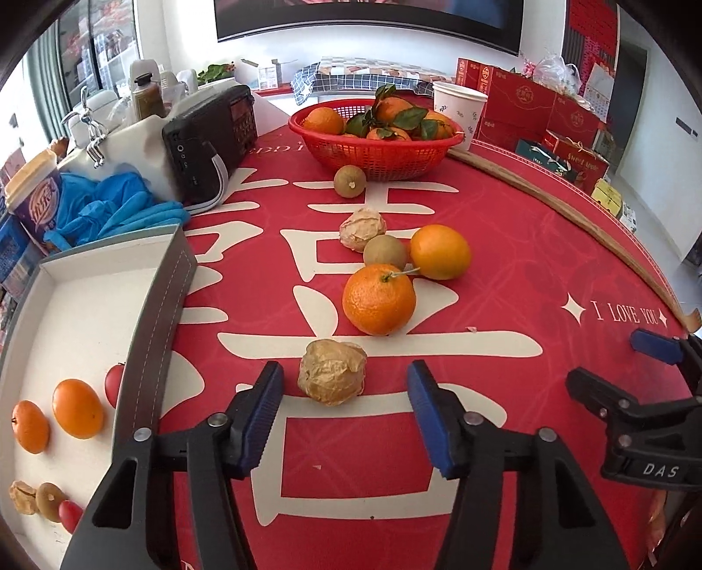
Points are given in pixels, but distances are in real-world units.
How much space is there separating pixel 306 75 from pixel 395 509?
158.5cm

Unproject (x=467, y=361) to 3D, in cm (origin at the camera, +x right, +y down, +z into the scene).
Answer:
(6.4, 3.2, 12.7)

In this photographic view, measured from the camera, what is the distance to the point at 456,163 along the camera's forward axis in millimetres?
260

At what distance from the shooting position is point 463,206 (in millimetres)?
207

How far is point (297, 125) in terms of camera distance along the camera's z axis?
0.20 metres

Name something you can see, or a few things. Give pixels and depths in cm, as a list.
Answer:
- papery fruit (332,372): 10.1 cm
- table (505,246): 17.9 cm

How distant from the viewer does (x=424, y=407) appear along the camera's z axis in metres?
0.09

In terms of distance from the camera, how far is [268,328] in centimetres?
14.0

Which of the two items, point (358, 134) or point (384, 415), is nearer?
point (384, 415)

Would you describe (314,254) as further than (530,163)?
No

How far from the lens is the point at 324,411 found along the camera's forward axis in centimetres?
11.5

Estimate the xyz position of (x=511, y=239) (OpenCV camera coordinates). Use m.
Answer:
(0.135, -0.049, 0.184)

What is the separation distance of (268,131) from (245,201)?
0.638 feet

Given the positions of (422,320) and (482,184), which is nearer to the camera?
(422,320)

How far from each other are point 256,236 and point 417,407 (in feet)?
0.50

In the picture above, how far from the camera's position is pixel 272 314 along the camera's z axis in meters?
0.14

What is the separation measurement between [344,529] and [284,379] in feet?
0.25

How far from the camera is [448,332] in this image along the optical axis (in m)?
0.14
